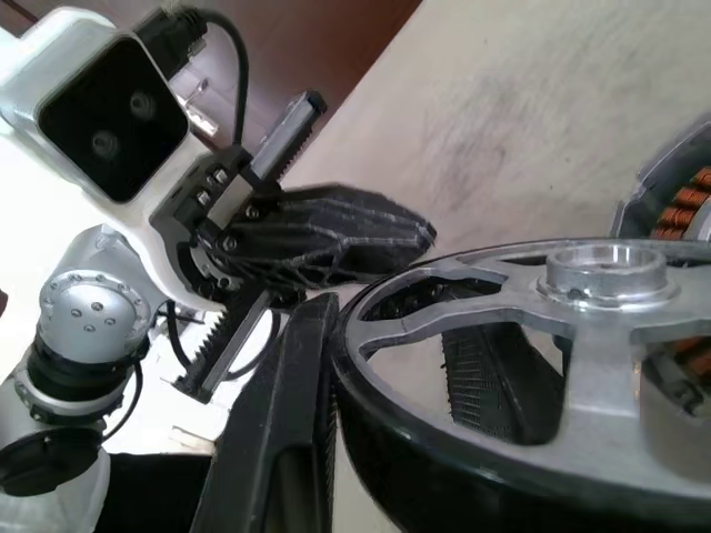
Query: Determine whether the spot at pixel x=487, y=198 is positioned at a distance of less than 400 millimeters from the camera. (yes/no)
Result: Yes
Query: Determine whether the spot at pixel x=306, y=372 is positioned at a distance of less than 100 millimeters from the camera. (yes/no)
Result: Yes
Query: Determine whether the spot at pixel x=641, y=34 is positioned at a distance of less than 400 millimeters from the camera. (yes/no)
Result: Yes
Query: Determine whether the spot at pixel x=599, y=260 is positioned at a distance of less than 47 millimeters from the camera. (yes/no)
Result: No
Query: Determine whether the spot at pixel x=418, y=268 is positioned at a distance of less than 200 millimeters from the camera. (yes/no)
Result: Yes
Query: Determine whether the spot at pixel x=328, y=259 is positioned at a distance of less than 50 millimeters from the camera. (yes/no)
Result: No
